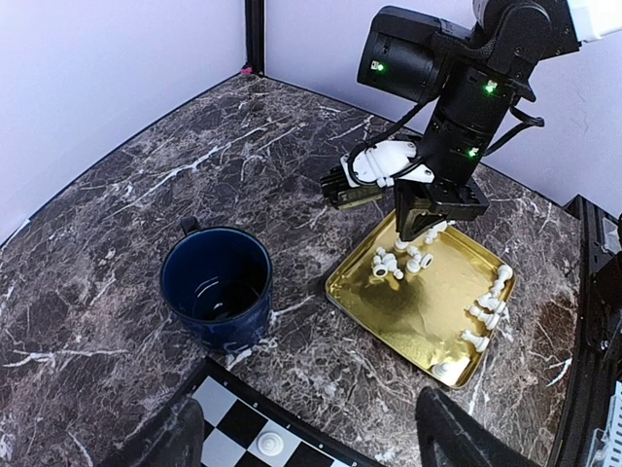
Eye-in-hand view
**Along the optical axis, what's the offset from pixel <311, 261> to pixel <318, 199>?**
approx. 0.056 m

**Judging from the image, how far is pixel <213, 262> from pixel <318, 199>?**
approx. 0.171 m

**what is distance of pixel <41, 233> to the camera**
approx. 0.363 m

